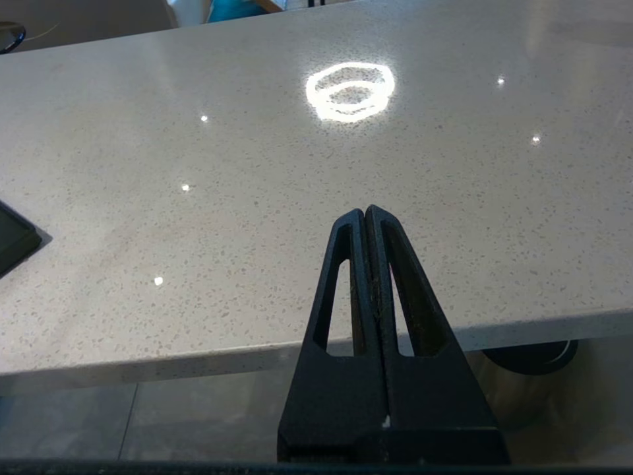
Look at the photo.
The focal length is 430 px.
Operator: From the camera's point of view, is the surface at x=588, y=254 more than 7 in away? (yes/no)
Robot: Yes.
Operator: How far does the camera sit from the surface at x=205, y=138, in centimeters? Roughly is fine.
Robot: 48 cm.
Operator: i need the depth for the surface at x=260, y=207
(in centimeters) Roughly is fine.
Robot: 39 cm.
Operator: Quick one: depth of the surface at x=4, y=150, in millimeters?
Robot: 532 mm.
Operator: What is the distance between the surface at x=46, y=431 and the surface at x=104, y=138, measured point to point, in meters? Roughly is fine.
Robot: 0.99 m.
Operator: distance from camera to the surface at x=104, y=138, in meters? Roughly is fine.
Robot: 0.51 m.
